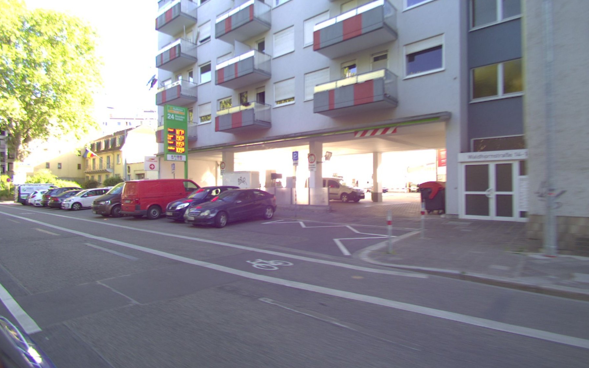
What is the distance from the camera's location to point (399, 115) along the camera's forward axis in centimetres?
1392

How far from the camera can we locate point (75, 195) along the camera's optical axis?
936 inches

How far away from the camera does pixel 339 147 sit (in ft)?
69.8

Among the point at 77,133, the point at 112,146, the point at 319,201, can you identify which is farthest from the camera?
the point at 112,146

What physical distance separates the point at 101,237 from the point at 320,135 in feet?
34.8

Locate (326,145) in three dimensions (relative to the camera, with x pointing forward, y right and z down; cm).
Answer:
(2027, 193, -230)

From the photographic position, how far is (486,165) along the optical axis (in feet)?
39.2

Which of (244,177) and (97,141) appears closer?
(244,177)

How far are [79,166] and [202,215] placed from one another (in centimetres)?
6556

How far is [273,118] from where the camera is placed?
60.9ft

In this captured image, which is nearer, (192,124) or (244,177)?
(244,177)

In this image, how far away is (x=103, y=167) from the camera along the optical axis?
58.1 metres

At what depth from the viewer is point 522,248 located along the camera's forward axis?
7183 mm

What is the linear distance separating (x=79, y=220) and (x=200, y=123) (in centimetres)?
1037

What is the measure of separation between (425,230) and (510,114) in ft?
20.0

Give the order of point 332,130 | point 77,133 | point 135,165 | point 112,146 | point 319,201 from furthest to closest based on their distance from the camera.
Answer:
point 112,146
point 135,165
point 77,133
point 319,201
point 332,130

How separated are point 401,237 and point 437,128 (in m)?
7.39

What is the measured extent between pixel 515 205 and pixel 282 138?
35.0ft

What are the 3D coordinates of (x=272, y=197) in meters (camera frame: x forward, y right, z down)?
(14.67, -1.00, 0.57)

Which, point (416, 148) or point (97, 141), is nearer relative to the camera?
point (416, 148)

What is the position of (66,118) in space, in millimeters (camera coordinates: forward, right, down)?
(42325, -30337, -8505)

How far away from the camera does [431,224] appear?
11.3m

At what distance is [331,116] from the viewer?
1607 centimetres
